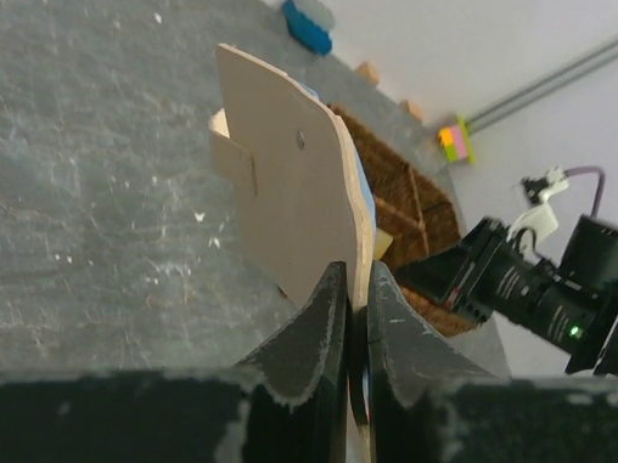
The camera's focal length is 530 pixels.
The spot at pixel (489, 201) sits 95.3 centimetres from the camera.
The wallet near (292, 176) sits 17.4 centimetres from the camera.
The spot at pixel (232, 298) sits 43.1 centimetres from the camera.
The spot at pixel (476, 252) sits 48.8 centimetres from the camera.
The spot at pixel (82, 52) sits 41.2 centimetres from the camera.
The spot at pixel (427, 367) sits 7.7 centimetres from the camera.
